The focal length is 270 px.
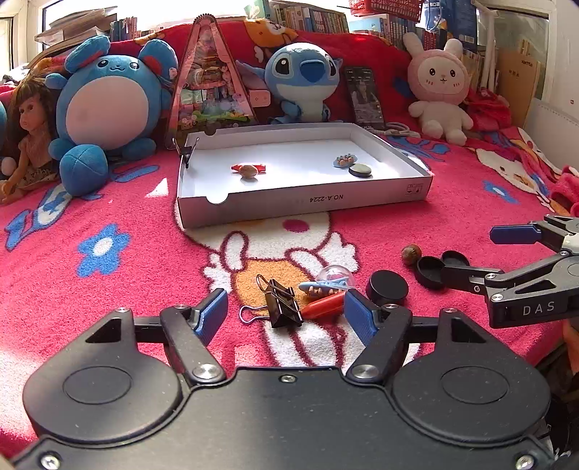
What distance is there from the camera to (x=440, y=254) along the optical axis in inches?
9.38

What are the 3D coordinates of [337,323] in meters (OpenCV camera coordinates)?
(0.034, 0.065, 0.174)

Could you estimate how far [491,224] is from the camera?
0.908ft

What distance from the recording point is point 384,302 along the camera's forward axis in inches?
7.24

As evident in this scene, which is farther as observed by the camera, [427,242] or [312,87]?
[312,87]

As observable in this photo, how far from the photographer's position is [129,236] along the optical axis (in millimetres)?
239

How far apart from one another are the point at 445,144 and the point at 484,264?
396 millimetres

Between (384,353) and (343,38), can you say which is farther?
(343,38)

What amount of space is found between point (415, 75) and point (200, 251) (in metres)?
0.63

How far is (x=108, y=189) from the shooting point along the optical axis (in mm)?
308

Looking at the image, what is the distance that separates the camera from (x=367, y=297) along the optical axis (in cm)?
19.6

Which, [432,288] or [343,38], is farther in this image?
[343,38]

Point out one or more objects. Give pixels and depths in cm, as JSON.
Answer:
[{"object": "black binder clip", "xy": [280, 304], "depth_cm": 17.0}, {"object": "white cardboard box", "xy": [300, 203], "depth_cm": 26.9}, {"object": "nut", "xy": [247, 170], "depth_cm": 32.8}, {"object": "red stick", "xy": [322, 308], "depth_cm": 17.4}, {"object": "blue toy", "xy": [333, 284], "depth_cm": 18.4}, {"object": "phone", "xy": [366, 96], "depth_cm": 55.5}]

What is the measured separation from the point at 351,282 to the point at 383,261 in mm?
58

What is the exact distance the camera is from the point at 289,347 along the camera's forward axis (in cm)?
15.8

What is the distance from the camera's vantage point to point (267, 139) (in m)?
0.44

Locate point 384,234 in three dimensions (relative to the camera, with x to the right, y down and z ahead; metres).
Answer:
(0.098, 0.007, 0.261)

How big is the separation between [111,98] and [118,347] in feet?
1.38
